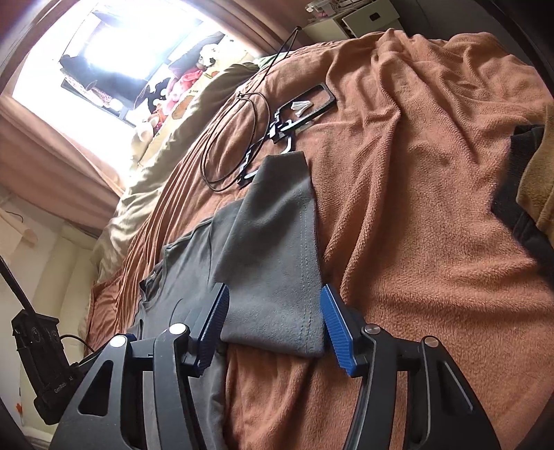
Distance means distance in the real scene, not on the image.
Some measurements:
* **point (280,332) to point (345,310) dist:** 6.1 centimetres.
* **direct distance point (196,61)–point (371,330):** 159.4 centimetres.
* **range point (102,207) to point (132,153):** 40.3 centimetres.
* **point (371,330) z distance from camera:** 7.5 centimetres.
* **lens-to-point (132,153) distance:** 115.0 centimetres.
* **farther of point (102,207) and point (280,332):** Point (102,207).
